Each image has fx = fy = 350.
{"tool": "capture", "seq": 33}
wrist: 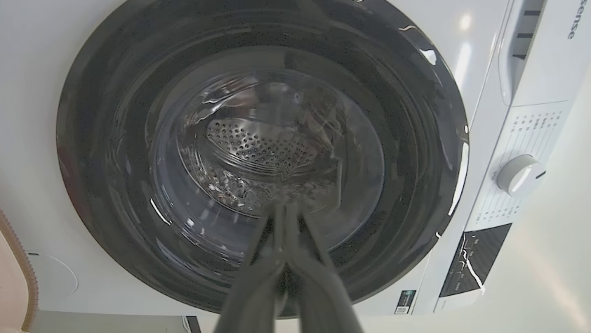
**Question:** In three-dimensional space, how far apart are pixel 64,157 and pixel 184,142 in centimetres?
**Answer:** 13.5cm.

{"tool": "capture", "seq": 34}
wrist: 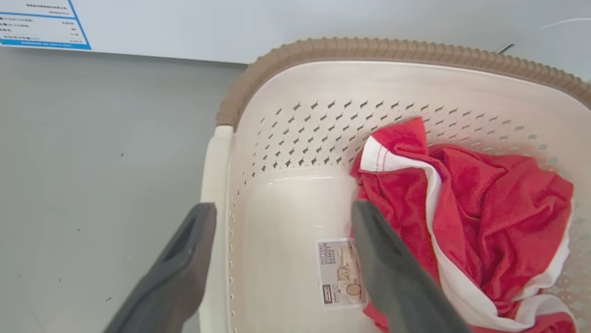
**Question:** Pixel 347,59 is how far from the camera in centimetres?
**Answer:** 20.0cm.

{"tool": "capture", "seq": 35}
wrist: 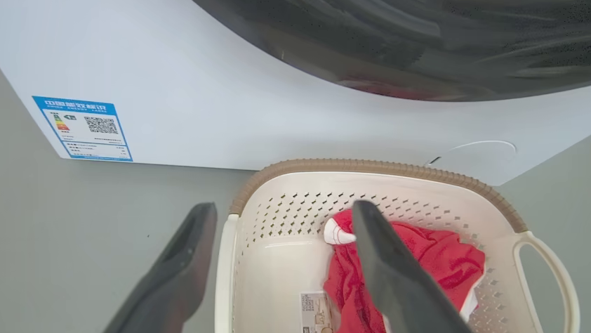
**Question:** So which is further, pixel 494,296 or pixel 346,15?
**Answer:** Pixel 494,296.

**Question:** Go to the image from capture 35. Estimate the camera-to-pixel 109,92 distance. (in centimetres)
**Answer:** 28.2cm.

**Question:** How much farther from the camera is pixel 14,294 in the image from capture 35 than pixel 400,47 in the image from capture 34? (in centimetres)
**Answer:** 12.7cm.

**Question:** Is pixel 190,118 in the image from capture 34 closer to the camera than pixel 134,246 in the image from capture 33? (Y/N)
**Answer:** Y.

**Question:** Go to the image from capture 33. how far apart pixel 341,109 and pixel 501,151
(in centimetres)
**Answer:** 22.0cm.

